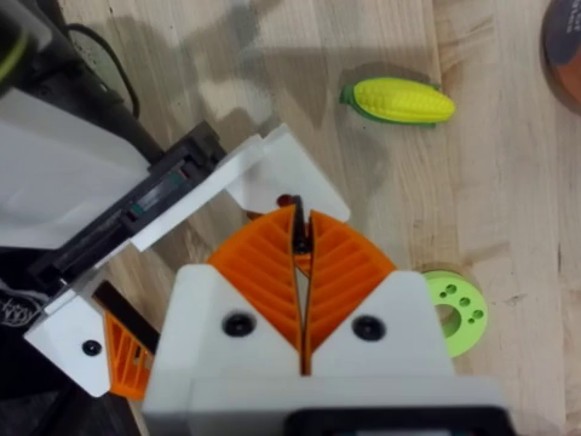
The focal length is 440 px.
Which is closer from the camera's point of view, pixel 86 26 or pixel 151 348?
pixel 151 348

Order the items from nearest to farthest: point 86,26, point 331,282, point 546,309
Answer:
point 331,282
point 86,26
point 546,309

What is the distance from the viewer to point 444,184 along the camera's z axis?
383 mm

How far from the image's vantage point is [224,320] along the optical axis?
0.119m

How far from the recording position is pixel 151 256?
0.405 metres

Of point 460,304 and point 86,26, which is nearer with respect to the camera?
point 86,26

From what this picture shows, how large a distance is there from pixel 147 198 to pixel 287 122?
199mm

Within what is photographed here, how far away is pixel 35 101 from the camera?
0.140 metres

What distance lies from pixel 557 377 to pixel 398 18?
38.0cm

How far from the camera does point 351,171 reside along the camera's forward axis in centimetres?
37.9

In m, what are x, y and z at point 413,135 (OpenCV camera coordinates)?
(0.103, -0.070, 0.370)

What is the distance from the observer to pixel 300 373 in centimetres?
10.8

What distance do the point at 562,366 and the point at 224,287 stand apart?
1.464ft

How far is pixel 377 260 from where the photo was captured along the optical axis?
0.474 feet

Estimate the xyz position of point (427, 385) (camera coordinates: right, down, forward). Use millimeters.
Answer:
(31, 38, 100)

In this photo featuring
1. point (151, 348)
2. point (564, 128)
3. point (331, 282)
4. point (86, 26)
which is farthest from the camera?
point (564, 128)

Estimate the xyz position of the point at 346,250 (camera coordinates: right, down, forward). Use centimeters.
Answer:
(1.9, 1.1, 15.0)

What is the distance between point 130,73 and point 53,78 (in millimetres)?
179

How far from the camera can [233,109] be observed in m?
0.361

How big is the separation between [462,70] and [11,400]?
5.603ft

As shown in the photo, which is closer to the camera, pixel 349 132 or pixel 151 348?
pixel 151 348

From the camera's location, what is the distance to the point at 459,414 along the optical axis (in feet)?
0.298

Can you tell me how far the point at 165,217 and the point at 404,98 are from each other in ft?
0.716
